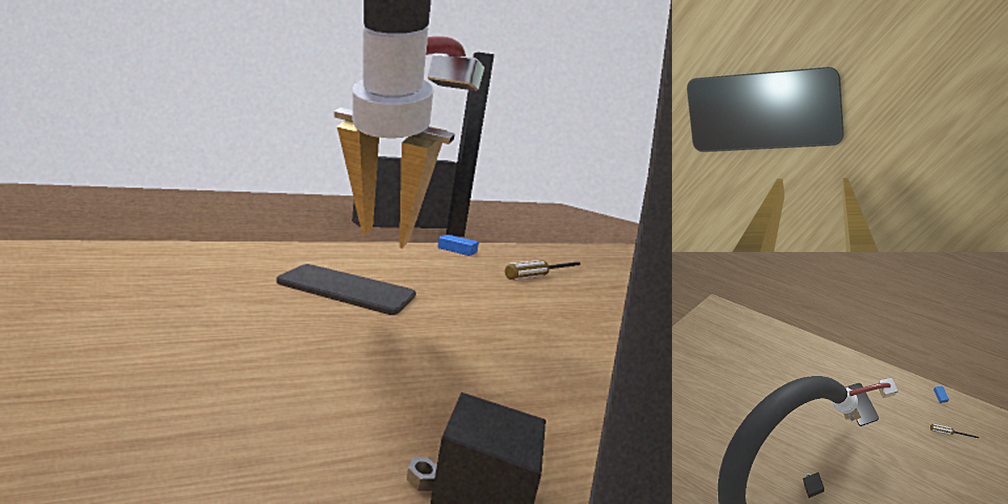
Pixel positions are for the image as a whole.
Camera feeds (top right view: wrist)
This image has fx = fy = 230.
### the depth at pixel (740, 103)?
I'd estimate 23.4 centimeters.

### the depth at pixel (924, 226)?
Somewhere near 23.7 centimeters.

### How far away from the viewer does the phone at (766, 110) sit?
Around 23.2 centimeters.

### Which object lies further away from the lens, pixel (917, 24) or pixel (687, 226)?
It's pixel (687, 226).

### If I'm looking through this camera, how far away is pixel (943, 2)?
The depth is 22.0 centimeters.

